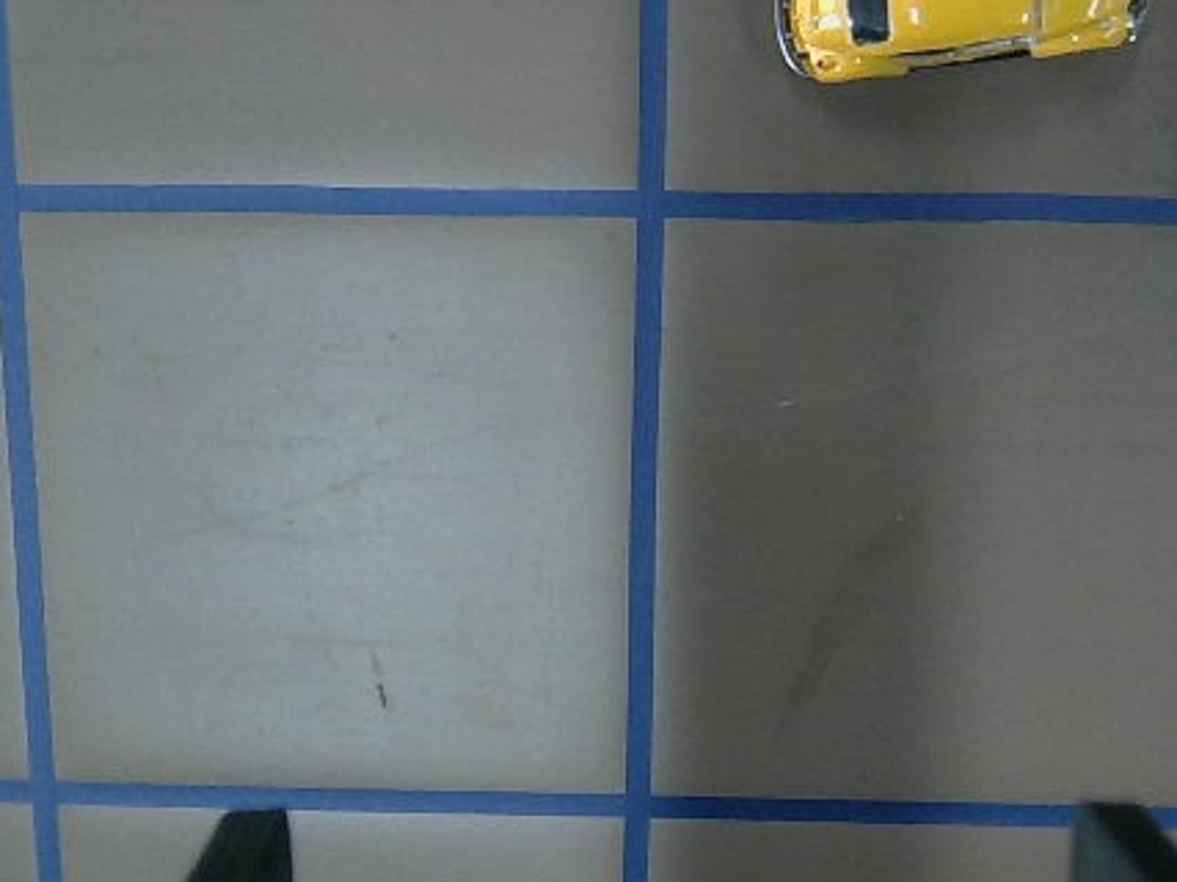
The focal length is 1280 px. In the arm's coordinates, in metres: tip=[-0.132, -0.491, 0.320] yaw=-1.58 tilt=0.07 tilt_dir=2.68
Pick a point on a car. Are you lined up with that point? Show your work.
Car: at (869, 6)
Going straight down, the gripper lands at: (649, 380)
Error right in the image ≈ 0.072 m
Error up in the image ≈ 0.132 m
Image right, in the arm's axes = (cos(yaw), sin(yaw)) = (cos(-1.58), sin(-1.58)) = (-0.009, -1.000)
Image up, in the arm's axes = (-sin(yaw), cos(yaw)) = (1.000, -0.009)
Move = error right × image right + error up × image up = 0.072 × (-0.009, -1.000) + 0.132 × (1.000, -0.009) = (0.131, -0.073) m
Goal = tip + move = (-0.132, -0.491) + (0.131, -0.073) = (-0.001, -0.564) m
Distance to move = √(0.131² + (-0.073)²) = 0.150 m
Lined up (within 0.02 m)? 0.150 ≥ 0.02, so no
